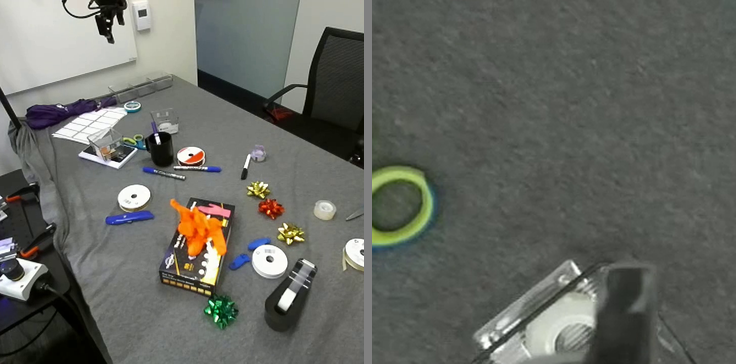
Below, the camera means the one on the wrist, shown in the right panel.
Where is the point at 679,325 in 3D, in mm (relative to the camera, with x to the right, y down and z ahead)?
(79, 92, 566)

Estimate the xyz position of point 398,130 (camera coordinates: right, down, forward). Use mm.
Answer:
(-81, -28, 513)

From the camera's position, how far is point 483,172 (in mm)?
526

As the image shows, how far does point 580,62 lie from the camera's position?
0.527 meters

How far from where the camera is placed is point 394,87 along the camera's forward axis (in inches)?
20.07

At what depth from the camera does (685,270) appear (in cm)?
56.1

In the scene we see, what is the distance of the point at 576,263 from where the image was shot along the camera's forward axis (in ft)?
1.787

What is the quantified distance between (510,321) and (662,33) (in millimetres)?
193

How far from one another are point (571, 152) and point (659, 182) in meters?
0.058

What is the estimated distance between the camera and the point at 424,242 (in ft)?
1.722

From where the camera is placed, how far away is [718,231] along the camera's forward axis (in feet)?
1.843

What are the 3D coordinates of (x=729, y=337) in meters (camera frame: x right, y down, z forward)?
(0.114, 0.102, 0.575)

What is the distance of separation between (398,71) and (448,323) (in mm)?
144

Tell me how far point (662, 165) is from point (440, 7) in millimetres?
155

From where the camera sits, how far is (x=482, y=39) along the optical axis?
514mm

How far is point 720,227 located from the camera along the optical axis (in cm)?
56.2
